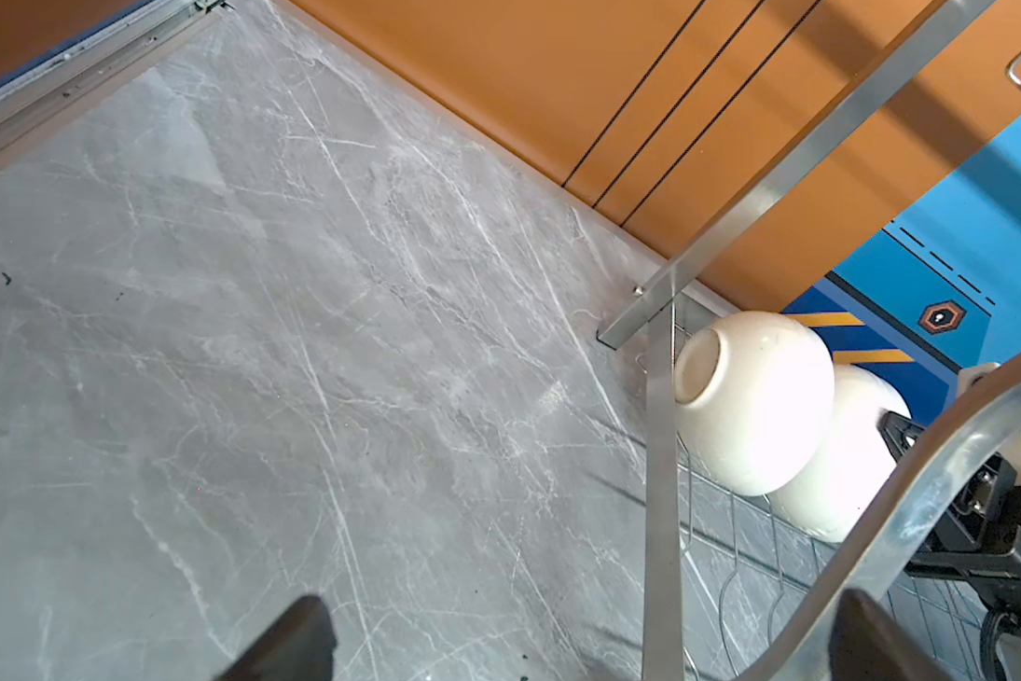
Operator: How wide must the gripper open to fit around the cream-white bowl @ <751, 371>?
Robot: 9.2 cm
